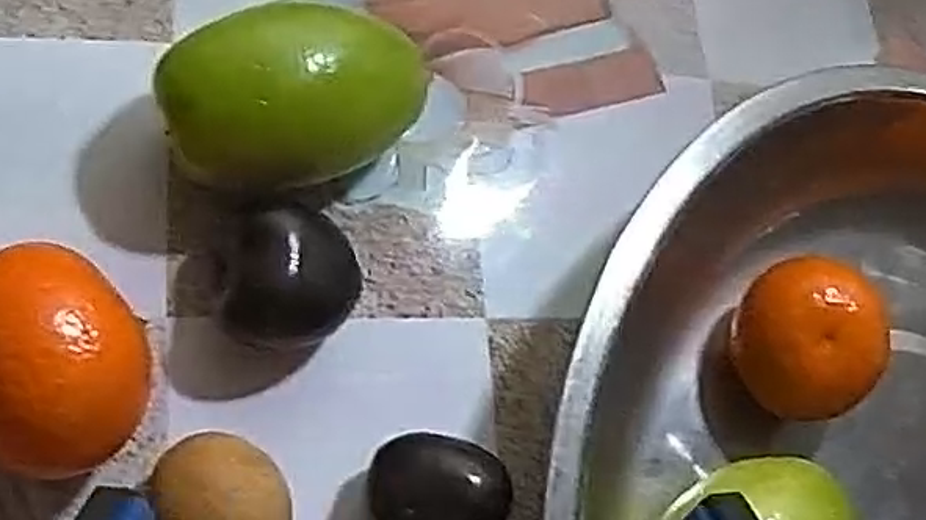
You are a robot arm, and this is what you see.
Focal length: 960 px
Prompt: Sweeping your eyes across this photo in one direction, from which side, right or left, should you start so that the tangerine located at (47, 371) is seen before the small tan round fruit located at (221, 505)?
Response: left

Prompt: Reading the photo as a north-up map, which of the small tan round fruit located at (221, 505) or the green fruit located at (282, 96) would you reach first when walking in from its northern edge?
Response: the green fruit

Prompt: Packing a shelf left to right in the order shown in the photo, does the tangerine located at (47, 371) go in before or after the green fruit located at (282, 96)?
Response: before

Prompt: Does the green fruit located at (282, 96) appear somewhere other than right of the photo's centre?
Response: yes

